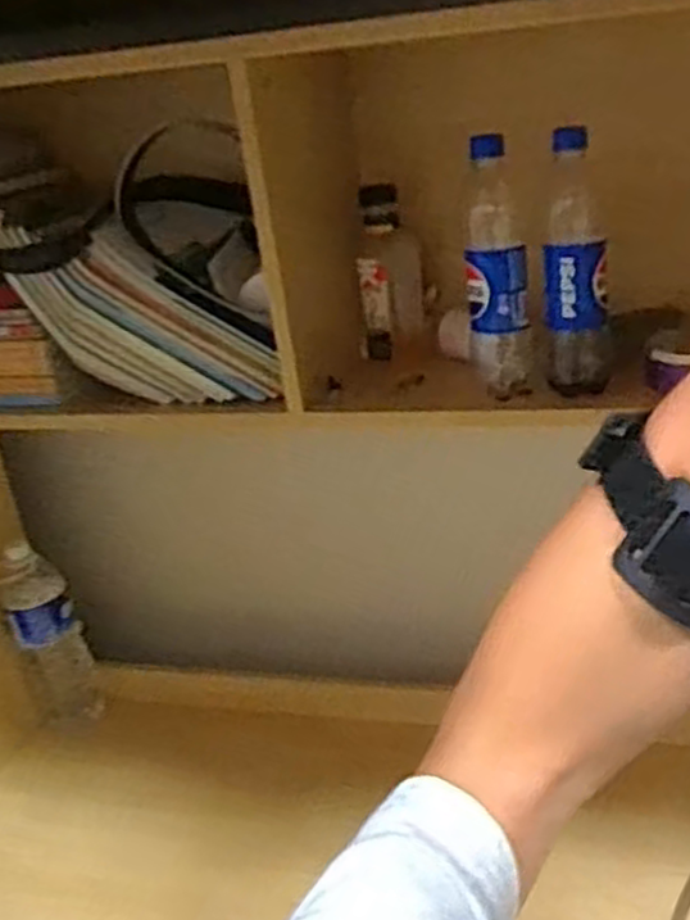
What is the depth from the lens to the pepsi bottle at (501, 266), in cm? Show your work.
Edge pixels: (489, 132), (501, 400)
True span parallel to the image plane: about 24.7 cm
Span in the image = sqrt((501 - 489)^2 + (400 - 132)^2) = 268 px
Focal length: about 940 px
Distance from the camera = focal length * true span / span in the image = 940 * 24.7 / 268 = 86.6 cm
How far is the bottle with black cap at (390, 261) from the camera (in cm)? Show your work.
Edge pixels: (373, 183), (390, 360)
True span parallel to the image plane: about 19.3 cm
Span in the image = sqrt((390 - 373)^2 + (360 - 183)^2) = 178 px
Distance from the camera = focal length * true span / span in the image = 940 * 19.3 / 178 = 101.9 cm
